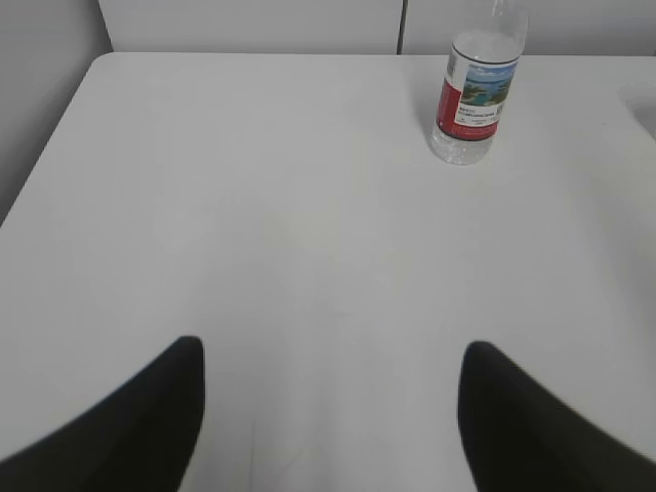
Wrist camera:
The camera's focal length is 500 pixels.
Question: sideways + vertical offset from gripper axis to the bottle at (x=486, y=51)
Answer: Shift 13.9 cm right and 6.5 cm up.

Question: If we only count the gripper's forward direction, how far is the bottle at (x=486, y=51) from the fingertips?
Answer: The bottle at (x=486, y=51): 39.5 cm.

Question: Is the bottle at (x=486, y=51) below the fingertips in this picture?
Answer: No.

